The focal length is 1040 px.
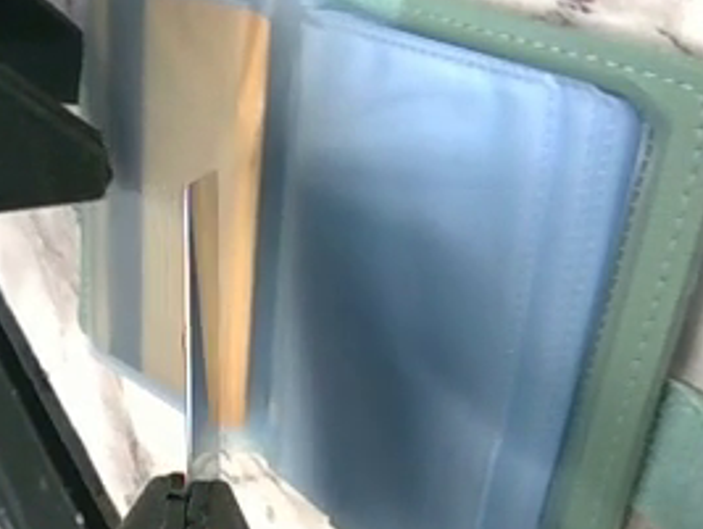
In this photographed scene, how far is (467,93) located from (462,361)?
0.042 meters

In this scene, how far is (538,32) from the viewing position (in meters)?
0.154

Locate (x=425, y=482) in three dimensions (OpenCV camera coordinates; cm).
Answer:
(1.3, 3.8, 17.9)

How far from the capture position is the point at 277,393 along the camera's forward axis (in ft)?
0.675

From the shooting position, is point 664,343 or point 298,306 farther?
point 298,306

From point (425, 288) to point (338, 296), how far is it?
2.1 cm

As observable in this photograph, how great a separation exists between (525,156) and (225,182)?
69mm

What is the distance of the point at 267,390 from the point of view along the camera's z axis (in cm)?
20.9

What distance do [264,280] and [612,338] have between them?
0.243ft

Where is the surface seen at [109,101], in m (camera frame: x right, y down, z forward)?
(-0.053, -0.035, 0.225)

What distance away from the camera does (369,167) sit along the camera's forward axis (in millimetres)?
174

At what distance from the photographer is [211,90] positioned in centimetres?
19.8

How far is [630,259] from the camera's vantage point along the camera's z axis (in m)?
0.147

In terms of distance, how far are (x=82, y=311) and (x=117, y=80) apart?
0.067 meters

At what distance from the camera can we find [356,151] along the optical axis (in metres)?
0.176

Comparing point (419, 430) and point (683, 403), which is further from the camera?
point (419, 430)

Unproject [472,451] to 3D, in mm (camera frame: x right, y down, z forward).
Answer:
(20, 31, 170)

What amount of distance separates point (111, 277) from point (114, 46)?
5.3 cm

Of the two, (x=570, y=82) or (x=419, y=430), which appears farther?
(x=419, y=430)

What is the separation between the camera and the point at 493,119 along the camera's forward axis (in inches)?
6.10

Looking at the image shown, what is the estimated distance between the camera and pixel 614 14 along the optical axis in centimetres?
14.7
